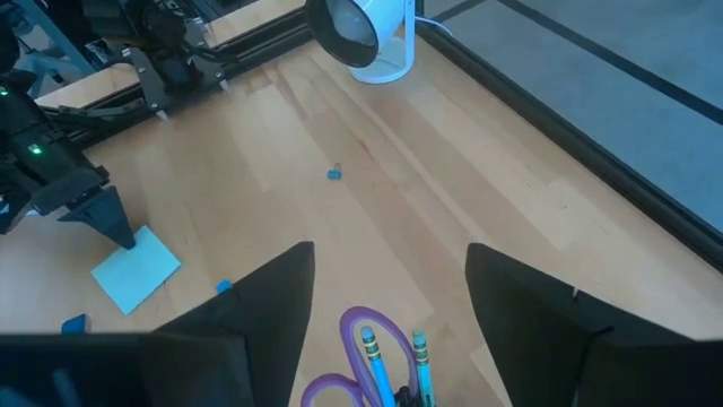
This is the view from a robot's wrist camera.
Need depth of the point at x=673, y=129 from the camera. A rough figure will do. Answer in a sentence. Answer: The depth is 143 centimeters.
Find out if the point at x=636, y=40 is farther than 380 centimeters from the camera
Yes or no? Answer: No
If I'm looking through this camera, how far away is the point at x=515, y=66? A rough figure will do. Tell me briefly. Answer: Maybe 174 centimeters.
